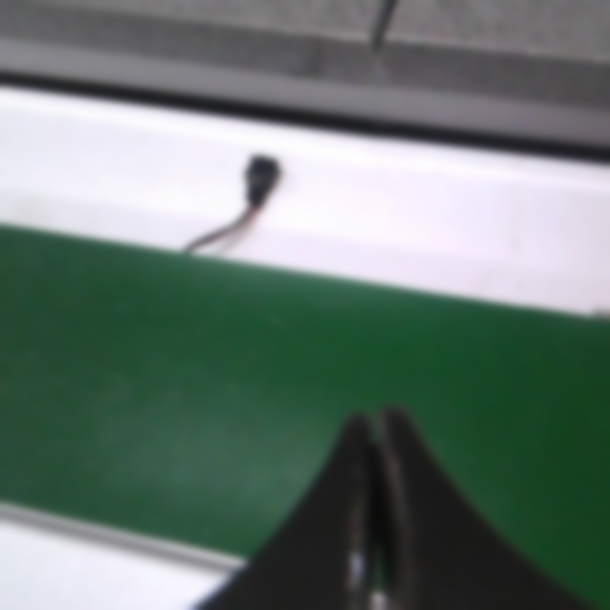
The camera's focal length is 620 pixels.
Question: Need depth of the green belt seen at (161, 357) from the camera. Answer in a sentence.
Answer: The depth at the green belt seen at (161, 357) is 0.322 m.

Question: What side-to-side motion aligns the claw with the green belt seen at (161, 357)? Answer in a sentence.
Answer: The lateral offset of the green belt seen at (161, 357) from the gripper fingertips is 0.112 m to the left.

